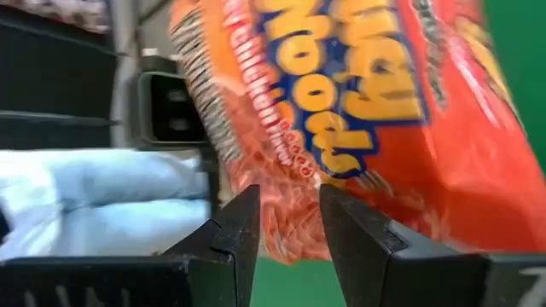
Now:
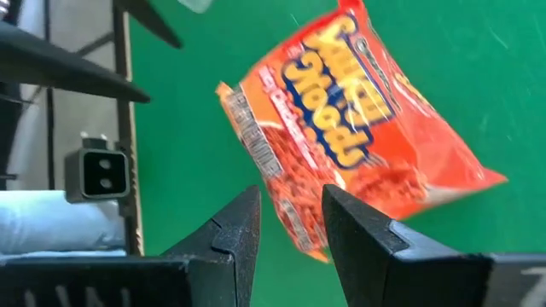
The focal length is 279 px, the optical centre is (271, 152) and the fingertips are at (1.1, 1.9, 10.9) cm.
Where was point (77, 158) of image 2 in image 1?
[134, 85]
